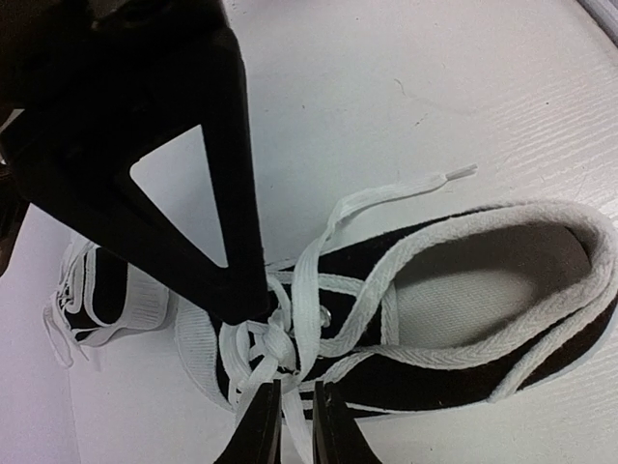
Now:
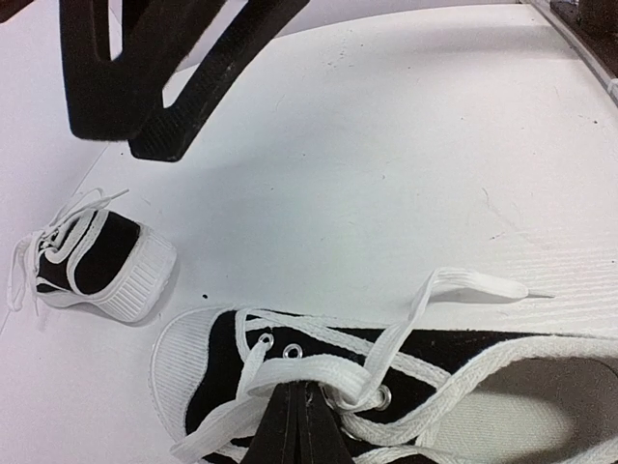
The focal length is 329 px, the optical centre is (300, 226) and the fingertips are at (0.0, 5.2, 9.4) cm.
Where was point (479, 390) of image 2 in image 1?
[425, 278]
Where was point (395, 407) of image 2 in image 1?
[335, 321]
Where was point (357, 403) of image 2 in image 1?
[305, 327]
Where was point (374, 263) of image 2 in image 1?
[319, 189]
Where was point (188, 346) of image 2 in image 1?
[197, 327]
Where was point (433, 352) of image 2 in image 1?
[349, 266]
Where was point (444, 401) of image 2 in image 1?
[365, 306]
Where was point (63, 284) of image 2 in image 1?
[92, 325]
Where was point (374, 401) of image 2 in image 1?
[319, 321]
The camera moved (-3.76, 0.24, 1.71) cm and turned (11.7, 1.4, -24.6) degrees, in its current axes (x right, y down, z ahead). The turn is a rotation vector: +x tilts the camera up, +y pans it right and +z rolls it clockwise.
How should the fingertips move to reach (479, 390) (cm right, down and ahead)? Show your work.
In image 1: (425, 278)
Lens distortion: too large to triangulate
Estimated depth ≈ 10.5 cm
Right of the camera ≈ 7.0 cm
Down from the camera ≈ 6.4 cm
From the fingertips = (right, down, depth) − fingertips = (7.0, 6.4, 10.5) − (0.0, 5.2, 9.4) = (7.0, 1.2, 1.1) cm
Between the fingers? no
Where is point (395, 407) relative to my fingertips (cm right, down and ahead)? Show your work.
In image 1: (335, 321)
Lens distortion: too large to triangulate
Estimated depth ≈ 8.4 cm
Right of the camera ≈ 2.8 cm
Down from the camera ≈ 5.3 cm
From the fingertips = (right, down, depth) − fingertips = (2.8, 5.3, 8.4) − (0.0, 5.2, 9.4) = (2.8, 0.1, -1.0) cm
Between the fingers? maybe
